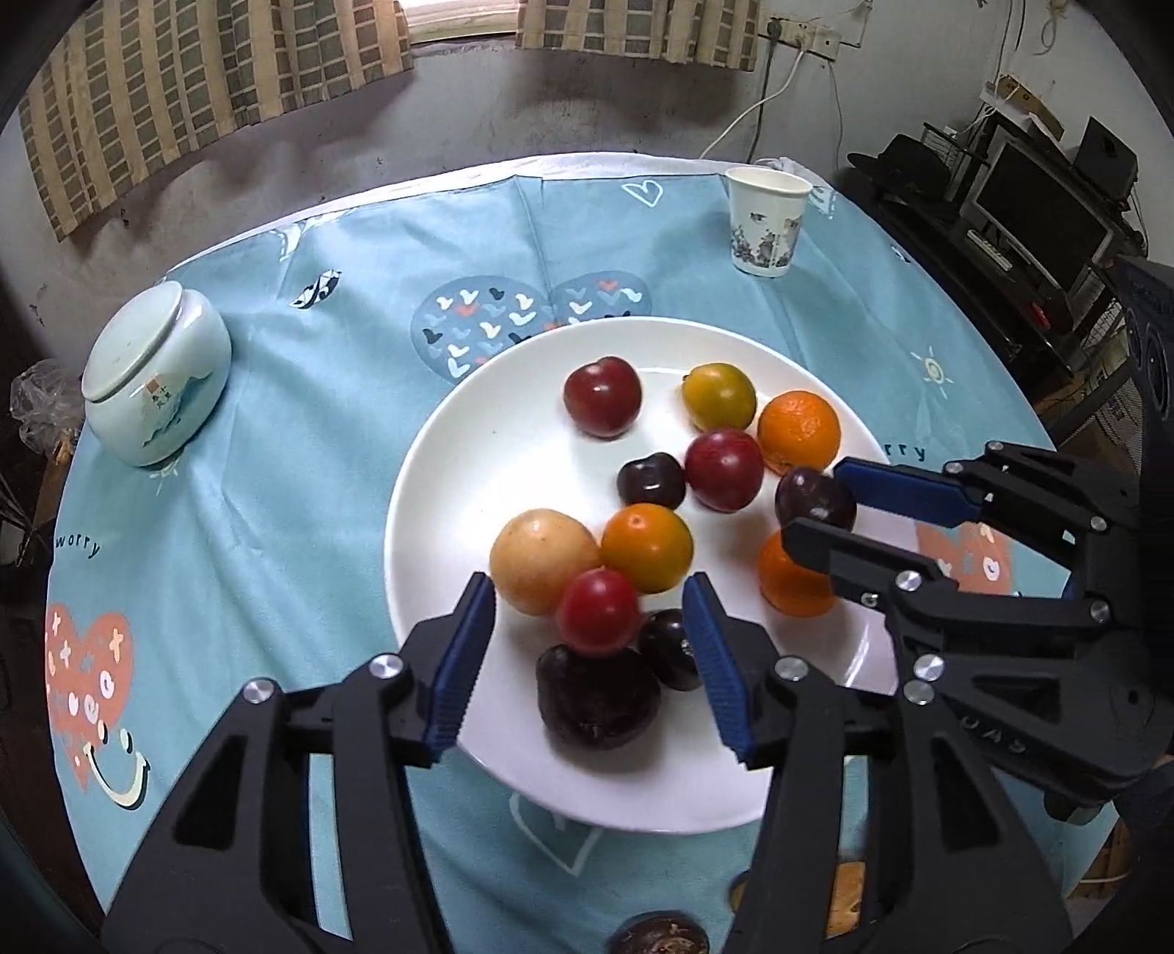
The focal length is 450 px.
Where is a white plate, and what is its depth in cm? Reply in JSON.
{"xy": [499, 448], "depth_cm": 22.2}
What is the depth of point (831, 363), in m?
0.285
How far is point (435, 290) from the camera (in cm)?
30.1
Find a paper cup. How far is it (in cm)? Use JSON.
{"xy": [768, 200], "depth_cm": 27.6}
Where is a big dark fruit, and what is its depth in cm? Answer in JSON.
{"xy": [596, 704], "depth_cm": 14.8}
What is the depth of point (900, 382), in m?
0.279
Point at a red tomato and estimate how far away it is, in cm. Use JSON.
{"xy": [596, 617], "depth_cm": 15.0}
